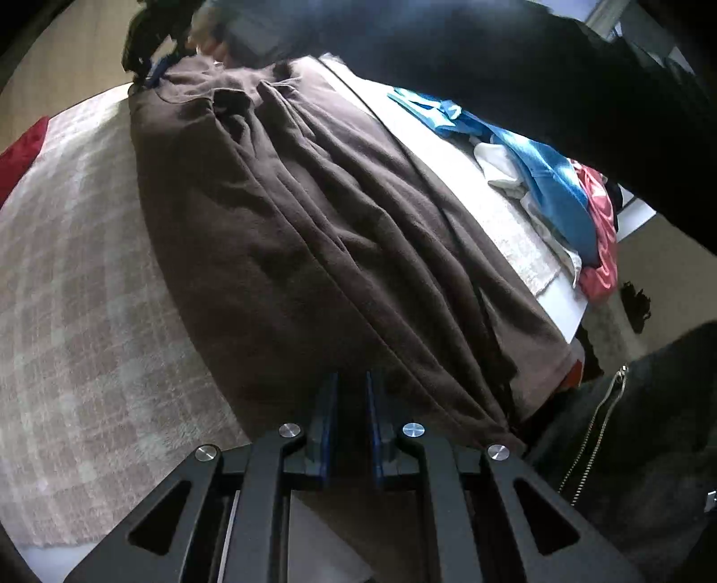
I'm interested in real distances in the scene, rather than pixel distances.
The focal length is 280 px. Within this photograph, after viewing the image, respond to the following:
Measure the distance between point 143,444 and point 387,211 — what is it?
21.0 centimetres

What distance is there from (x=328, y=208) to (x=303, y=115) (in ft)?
0.406

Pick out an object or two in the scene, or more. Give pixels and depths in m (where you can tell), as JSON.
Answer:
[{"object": "brown garment", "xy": [340, 233], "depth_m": 0.171}, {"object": "bed", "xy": [90, 286]}]

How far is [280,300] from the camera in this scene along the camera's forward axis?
125 millimetres

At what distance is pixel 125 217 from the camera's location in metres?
0.131

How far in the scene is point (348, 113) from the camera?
25.4 centimetres

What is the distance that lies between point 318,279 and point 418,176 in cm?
15.5

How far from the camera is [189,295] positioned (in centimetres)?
11.8

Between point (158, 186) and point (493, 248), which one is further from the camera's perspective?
point (493, 248)

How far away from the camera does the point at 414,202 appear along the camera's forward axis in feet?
0.672

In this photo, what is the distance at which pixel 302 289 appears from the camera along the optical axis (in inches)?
5.13

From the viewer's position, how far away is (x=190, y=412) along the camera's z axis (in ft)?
0.353

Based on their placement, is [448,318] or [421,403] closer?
[421,403]

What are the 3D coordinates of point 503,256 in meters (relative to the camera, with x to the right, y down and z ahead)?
(0.130, -0.040, 0.219)

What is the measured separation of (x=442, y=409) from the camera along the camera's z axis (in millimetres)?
128

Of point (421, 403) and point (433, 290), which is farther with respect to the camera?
point (433, 290)

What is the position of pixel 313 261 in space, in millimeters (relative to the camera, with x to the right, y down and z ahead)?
(-21, -20, 138)

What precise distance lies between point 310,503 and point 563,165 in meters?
0.449
